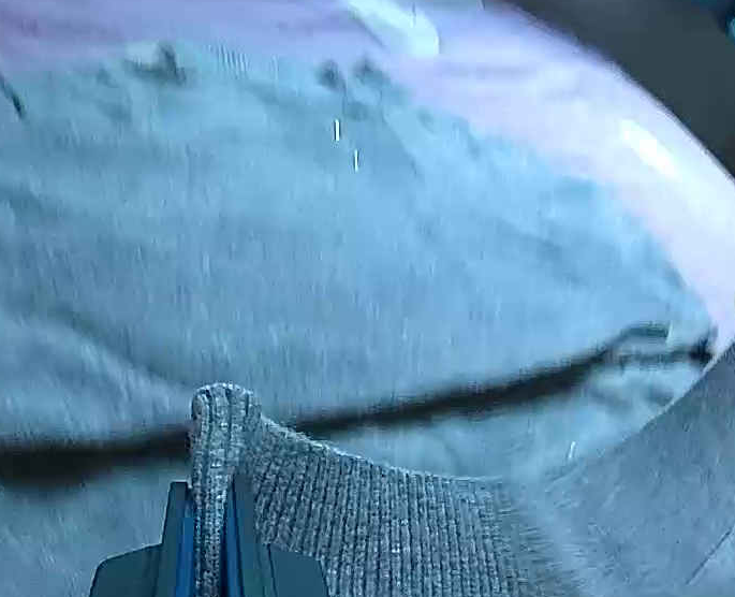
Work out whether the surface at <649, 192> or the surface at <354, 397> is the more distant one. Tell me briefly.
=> The surface at <649, 192> is deeper.
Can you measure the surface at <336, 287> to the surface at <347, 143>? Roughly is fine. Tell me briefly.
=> Close to 0.12 metres.
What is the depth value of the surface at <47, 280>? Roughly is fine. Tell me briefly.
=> About 0.20 metres.
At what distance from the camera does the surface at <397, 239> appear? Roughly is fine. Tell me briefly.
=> 0.32 metres or so.
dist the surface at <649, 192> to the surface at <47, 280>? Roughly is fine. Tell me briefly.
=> About 0.59 metres.
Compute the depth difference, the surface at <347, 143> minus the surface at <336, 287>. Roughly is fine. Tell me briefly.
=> Close to 0.09 metres.
